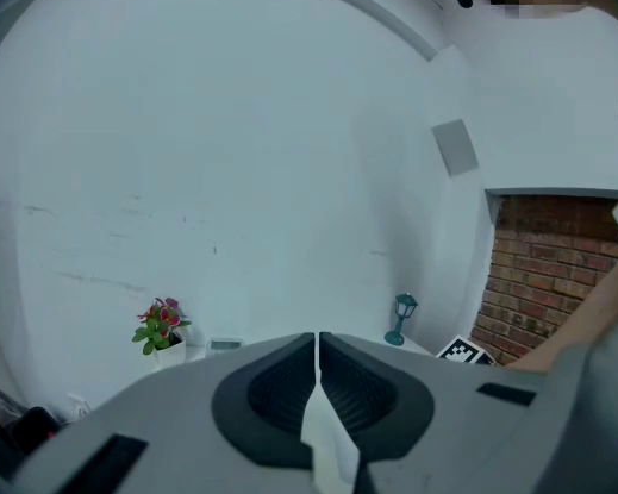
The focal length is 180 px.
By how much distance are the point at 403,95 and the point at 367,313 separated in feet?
2.775

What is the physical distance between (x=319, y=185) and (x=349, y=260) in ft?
0.755

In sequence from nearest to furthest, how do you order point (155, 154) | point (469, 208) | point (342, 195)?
point (155, 154), point (342, 195), point (469, 208)

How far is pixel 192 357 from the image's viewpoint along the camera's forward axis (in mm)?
344

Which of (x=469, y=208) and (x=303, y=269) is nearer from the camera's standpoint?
(x=303, y=269)

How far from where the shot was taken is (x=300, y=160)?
1.412ft

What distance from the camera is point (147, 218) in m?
0.320

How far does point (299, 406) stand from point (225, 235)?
0.379 meters

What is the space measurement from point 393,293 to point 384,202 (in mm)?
327

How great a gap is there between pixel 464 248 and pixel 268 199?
0.758m

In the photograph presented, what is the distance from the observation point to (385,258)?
0.571 meters

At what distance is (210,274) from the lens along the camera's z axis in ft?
1.269

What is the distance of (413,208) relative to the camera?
0.599 m

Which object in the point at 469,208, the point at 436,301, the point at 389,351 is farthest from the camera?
the point at 436,301

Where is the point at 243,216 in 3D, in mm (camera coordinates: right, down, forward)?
(-152, -72, 400)

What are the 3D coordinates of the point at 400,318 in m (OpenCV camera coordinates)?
(0.323, 0.254, 0.567)

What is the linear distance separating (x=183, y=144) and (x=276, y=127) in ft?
0.735

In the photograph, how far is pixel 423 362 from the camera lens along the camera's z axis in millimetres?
65

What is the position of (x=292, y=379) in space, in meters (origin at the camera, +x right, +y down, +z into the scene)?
(-0.009, 0.067, 0.079)

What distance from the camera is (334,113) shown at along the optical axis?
445mm

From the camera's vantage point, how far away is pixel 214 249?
1.264 feet

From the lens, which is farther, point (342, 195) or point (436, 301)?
point (436, 301)

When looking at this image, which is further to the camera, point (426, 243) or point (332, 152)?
point (426, 243)
